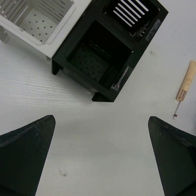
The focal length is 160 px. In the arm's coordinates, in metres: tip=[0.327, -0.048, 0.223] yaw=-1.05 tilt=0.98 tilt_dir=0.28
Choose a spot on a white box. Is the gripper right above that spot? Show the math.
White box: at (32, 20)
Spot straight below the gripper: (72, 113)
Error right in the picture ≈ -0.084 m
Error up in the picture ≈ 0.175 m
Picture right, in the arm's axes = (cos(yaw), sin(yaw)) = (cos(-1.05), sin(-1.05)) = (0.498, -0.867)
Picture up, in the arm's axes = (-sin(yaw), cos(yaw)) = (0.867, 0.498)
Move = error right · picture right + error up · picture up = -0.084 · (0.498, -0.867) + 0.175 · (0.867, 0.498) = (0.110, 0.160) m
Goal = tip + move = (0.327, -0.048) + (0.110, 0.160) = (0.437, 0.112) m
Distance to move = √(0.110² + 0.160²) = 0.194 m
Lined up (within 0.02 m)? 0.194 ≥ 0.02, so no
